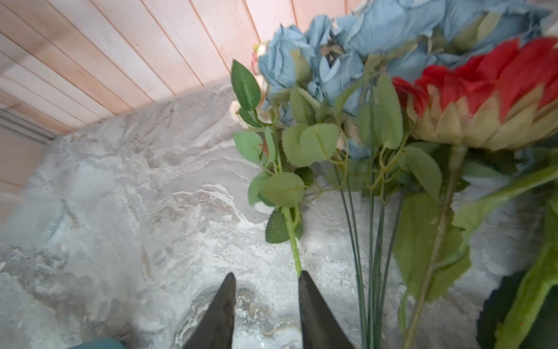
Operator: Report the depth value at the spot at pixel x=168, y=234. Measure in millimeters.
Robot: That's 269 millimeters.
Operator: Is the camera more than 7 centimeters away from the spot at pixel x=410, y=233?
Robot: yes
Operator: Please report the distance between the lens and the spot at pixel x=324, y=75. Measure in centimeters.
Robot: Looks like 16.3 centimeters.
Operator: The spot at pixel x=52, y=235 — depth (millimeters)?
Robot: Looks like 371 millimeters.
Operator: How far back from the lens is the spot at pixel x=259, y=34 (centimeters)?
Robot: The spot at pixel x=259, y=34 sits about 32.0 centimeters away.
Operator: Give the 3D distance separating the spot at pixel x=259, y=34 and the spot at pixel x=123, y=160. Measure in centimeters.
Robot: Around 33.4 centimeters.
